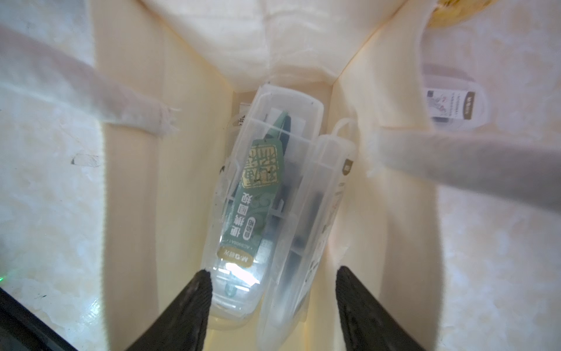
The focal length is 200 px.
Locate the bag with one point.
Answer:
[182,151]

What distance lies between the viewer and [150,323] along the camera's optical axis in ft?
0.345

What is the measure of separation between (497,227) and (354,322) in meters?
0.238

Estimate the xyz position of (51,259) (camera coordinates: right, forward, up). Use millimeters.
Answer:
(-250, 221, -94)

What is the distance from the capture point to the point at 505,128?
0.200m

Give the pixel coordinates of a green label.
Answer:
[253,201]

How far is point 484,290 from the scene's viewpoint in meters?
0.211

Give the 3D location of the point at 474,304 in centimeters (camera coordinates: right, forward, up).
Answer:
(21.8, 21.3, -13.6)

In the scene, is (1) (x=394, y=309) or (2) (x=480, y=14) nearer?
(1) (x=394, y=309)

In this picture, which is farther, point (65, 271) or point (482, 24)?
point (65, 271)

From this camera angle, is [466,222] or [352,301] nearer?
[352,301]

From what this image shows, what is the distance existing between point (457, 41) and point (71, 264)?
18.39 inches

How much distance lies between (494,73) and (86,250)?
18.34 inches

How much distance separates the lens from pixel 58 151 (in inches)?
8.37

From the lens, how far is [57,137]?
0.212 m

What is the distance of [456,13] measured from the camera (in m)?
0.181

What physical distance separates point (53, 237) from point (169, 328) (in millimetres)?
265

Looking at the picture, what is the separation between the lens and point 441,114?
186 mm

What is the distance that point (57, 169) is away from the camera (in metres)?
0.214
